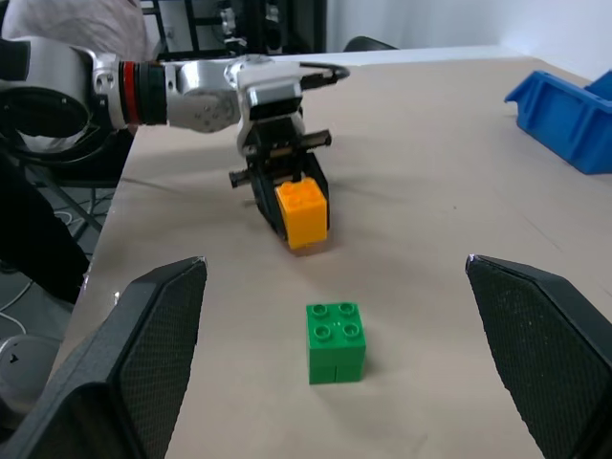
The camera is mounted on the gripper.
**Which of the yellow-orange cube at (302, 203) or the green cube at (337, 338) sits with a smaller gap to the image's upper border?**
The yellow-orange cube

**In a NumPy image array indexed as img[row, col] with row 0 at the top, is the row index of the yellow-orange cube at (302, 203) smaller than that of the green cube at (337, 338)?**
Yes

